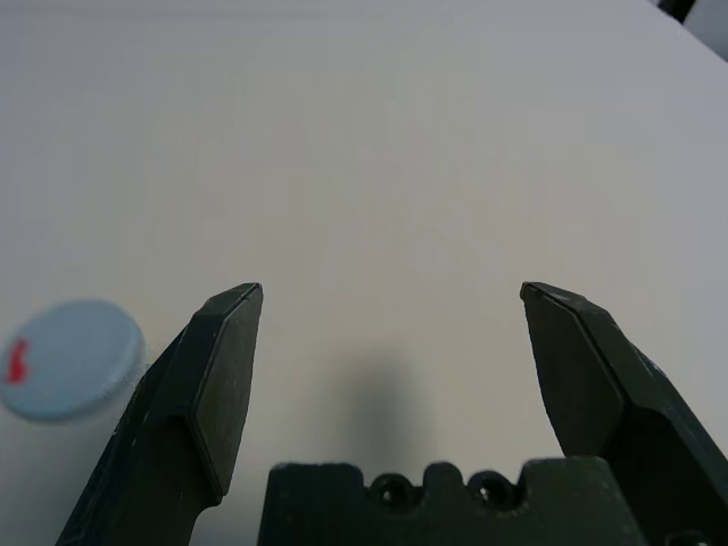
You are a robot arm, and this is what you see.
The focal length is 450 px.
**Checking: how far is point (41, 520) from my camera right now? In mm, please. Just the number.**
151

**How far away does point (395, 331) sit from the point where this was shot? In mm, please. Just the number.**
202

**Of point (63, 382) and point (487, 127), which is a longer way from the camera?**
point (487, 127)

